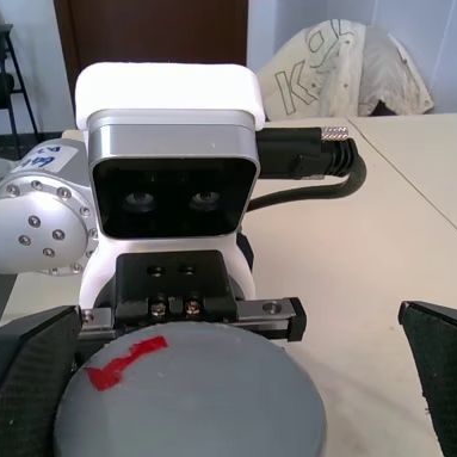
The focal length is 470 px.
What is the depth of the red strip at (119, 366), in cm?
8.4
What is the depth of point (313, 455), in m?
0.07
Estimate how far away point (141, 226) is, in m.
0.14
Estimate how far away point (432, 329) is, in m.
0.09
